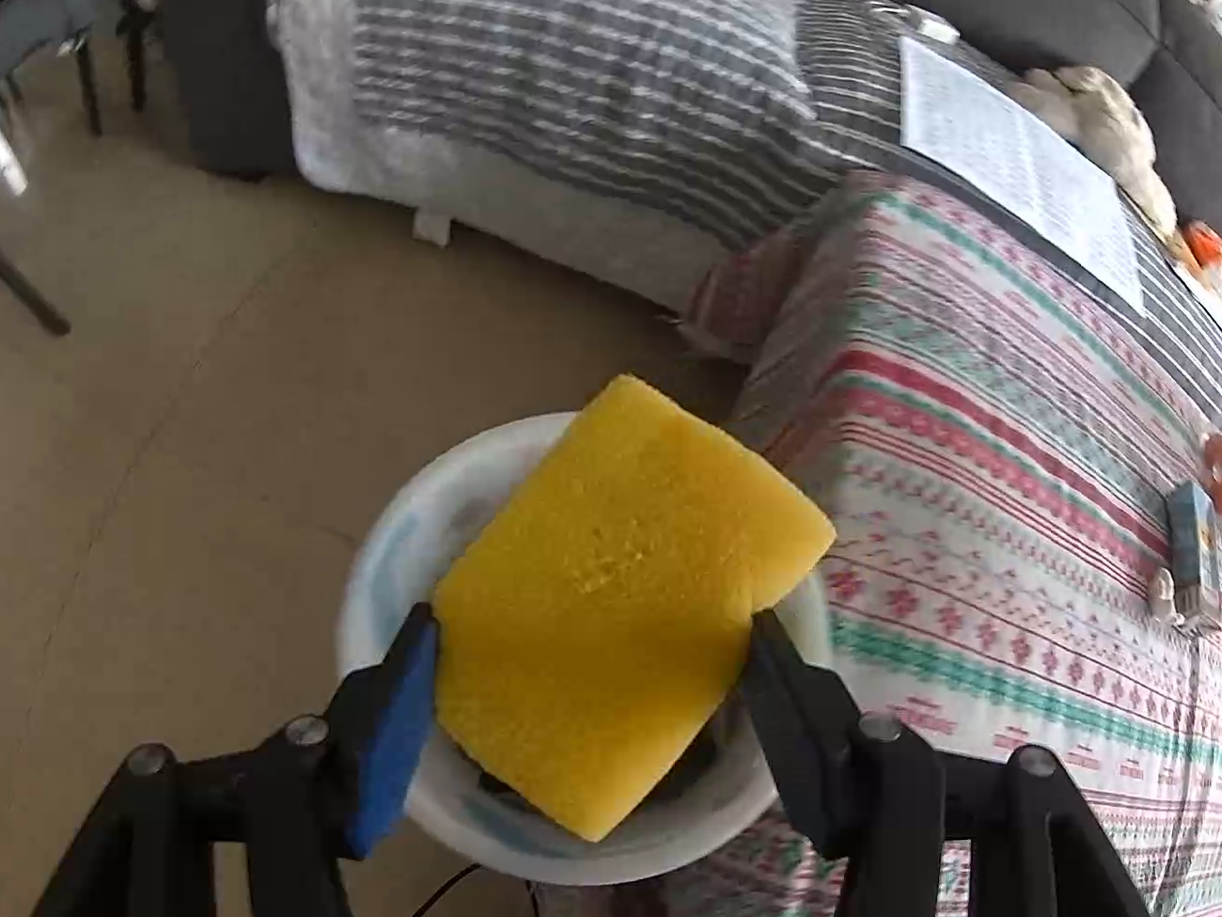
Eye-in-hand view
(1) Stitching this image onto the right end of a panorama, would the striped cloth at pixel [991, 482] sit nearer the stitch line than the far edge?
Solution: no
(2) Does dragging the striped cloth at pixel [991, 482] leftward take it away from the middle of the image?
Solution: no
